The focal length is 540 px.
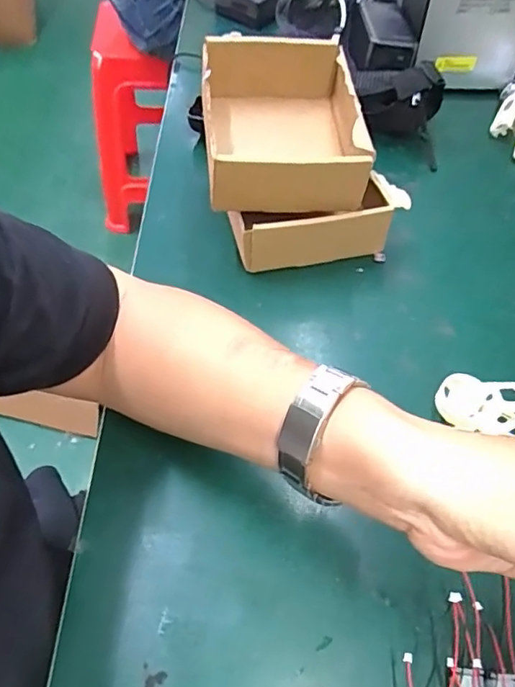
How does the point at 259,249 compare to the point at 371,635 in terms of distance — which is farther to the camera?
the point at 259,249

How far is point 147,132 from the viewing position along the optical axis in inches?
67.20

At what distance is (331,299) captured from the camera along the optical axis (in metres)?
0.493

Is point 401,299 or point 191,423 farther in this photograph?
point 401,299

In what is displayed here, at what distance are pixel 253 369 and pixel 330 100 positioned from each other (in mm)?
378

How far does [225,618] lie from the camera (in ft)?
1.073

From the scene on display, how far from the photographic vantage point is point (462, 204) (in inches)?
22.74

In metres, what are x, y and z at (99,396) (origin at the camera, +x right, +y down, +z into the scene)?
(-0.109, 0.040, 0.368)

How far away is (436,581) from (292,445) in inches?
6.26

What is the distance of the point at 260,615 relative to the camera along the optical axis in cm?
32.9

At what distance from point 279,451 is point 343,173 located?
0.871 feet

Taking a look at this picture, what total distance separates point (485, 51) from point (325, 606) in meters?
0.627

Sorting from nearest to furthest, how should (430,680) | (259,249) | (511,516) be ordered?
(511,516), (430,680), (259,249)

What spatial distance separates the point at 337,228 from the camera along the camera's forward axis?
48.8cm

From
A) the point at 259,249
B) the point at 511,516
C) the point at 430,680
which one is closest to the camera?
the point at 511,516

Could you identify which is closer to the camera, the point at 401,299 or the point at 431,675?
the point at 431,675

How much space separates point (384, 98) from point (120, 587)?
0.544 m

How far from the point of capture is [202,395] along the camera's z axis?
304mm

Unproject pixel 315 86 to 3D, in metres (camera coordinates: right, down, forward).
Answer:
(0.057, -0.243, 0.564)

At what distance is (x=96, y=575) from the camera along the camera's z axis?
1.130 feet

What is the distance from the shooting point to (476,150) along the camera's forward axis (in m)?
0.628

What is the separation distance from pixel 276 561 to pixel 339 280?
26.6cm

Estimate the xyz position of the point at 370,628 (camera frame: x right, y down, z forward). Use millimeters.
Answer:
(72, 183, 323)
